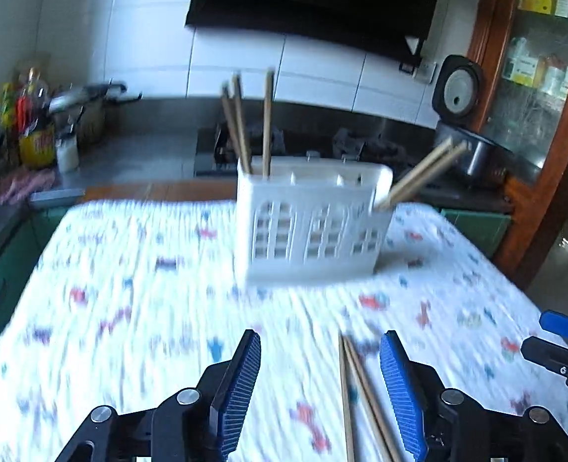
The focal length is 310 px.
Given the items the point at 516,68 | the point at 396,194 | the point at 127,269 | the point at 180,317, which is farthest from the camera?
the point at 516,68

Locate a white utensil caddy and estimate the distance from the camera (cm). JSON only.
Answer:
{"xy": [313, 233], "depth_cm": 34.6}

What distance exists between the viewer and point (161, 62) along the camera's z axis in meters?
0.912

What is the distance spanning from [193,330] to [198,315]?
24mm

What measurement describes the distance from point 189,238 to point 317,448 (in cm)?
33.6

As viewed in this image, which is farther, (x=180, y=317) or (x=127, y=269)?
(x=127, y=269)

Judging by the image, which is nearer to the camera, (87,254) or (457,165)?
(87,254)

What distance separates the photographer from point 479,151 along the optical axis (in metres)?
0.901

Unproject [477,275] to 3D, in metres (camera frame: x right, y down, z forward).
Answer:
(0.337, 0.073, 0.455)

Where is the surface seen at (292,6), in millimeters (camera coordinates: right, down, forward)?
(1, -780, 854)

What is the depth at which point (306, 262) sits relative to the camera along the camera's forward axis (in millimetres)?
367

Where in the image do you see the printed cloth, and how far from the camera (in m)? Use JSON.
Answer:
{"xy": [119, 317], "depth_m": 0.301}

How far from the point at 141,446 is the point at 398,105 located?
1.397m

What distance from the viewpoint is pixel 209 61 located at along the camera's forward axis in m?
0.959

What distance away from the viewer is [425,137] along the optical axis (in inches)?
50.48

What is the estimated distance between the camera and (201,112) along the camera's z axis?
3.383 ft

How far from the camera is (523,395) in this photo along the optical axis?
24.2 cm

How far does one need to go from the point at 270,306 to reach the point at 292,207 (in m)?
0.117

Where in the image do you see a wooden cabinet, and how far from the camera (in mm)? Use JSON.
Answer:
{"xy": [551, 104], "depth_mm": 777}

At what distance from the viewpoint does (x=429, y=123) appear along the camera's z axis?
1272mm
